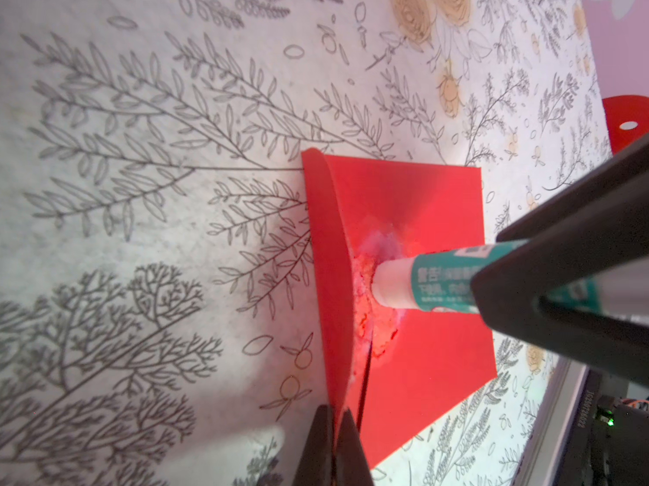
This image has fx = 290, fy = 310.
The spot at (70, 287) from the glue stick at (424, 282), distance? Around 8.6 cm
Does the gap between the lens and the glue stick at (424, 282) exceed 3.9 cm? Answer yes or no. Yes
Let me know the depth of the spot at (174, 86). Around 7.7 cm
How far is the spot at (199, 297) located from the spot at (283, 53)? Around 7.3 cm
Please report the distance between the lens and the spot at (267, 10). Around 9.2 cm
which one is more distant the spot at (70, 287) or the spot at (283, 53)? The spot at (283, 53)
